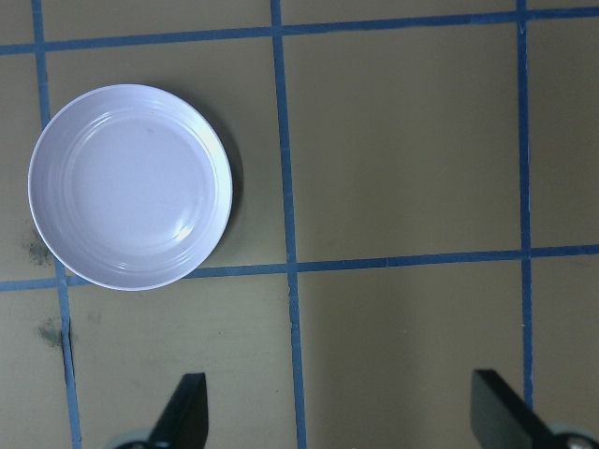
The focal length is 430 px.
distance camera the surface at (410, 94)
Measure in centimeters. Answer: 43.2
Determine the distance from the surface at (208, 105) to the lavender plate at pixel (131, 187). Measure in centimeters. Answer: 11.4
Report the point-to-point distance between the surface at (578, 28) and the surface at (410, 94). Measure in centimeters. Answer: 17.9
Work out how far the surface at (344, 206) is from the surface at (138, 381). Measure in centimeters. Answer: 28.4
